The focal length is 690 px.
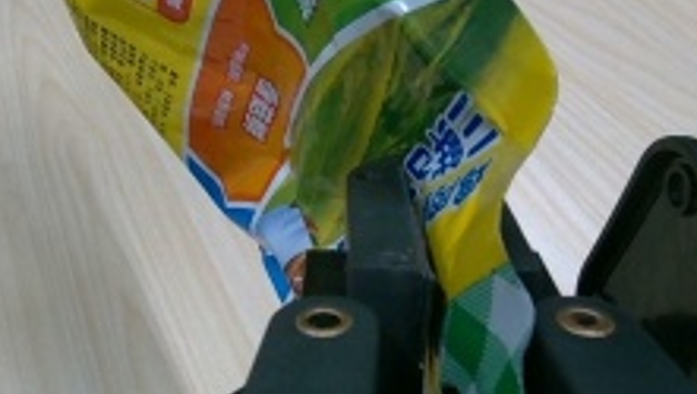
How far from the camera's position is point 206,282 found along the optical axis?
29.7cm

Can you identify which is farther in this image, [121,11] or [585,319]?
[121,11]

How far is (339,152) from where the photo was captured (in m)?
0.118

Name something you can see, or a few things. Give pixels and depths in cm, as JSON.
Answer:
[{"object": "bag", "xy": [316, 14], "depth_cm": 9.5}]

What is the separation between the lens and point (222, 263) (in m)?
0.302

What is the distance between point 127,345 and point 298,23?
214 millimetres

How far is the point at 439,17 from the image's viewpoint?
8.9 cm

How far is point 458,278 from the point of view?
3.78 inches

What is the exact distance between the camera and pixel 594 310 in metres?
0.075

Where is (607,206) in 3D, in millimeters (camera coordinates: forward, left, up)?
(316, -120, -4)

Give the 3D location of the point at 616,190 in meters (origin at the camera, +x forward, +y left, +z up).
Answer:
(0.322, -0.126, 0.003)

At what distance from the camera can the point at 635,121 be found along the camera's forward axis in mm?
350

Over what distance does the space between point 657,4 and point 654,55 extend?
0.161 ft

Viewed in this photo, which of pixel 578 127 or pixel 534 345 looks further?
pixel 578 127

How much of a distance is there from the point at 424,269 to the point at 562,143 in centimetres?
27.7

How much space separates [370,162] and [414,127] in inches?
0.53

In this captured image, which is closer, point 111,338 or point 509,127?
point 509,127

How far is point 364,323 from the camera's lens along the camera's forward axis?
0.071m
